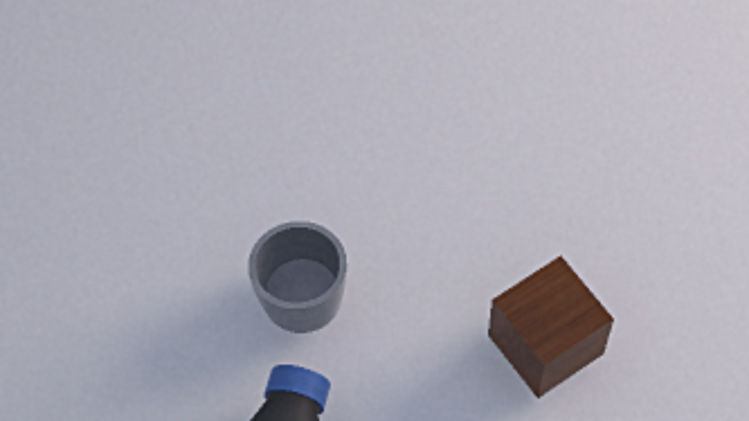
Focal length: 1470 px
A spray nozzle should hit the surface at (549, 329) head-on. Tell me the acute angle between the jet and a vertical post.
0°
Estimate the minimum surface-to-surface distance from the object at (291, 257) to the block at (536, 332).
74 millimetres
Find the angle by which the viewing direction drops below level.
61°
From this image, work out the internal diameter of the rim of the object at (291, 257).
42 millimetres
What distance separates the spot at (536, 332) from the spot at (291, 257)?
139 millimetres
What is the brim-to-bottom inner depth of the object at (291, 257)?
30 millimetres
